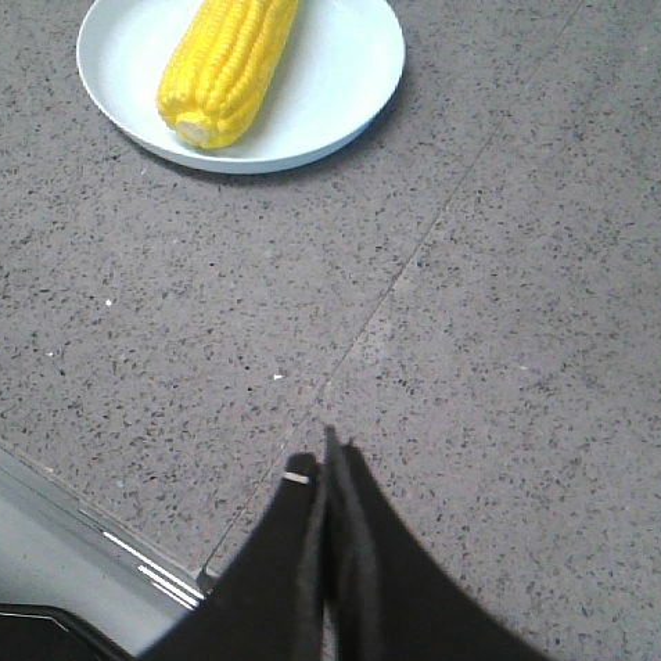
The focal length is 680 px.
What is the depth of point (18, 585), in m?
0.916
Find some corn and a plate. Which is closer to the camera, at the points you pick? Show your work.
Corn: at (219, 69), depth ≈ 33.9 cm
Plate: at (340, 68), depth ≈ 40.7 cm
Comparison: 33.9 < 40.7
Closer to the camera: corn
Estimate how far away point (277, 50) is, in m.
0.374
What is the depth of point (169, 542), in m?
0.268
